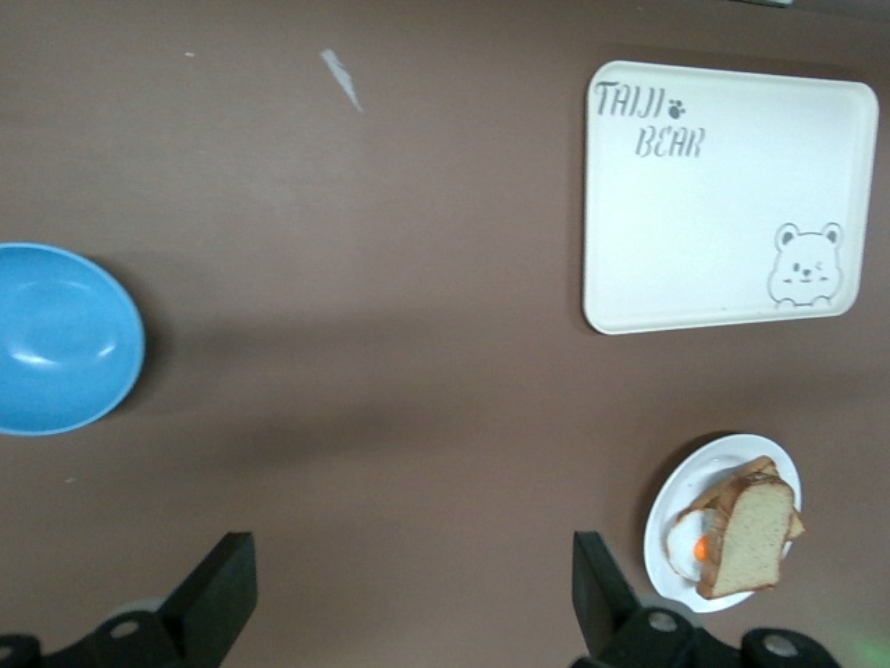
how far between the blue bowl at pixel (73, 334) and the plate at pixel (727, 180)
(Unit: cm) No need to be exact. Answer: 63
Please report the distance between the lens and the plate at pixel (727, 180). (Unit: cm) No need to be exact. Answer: 58
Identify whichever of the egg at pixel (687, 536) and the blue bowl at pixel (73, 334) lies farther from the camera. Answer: egg
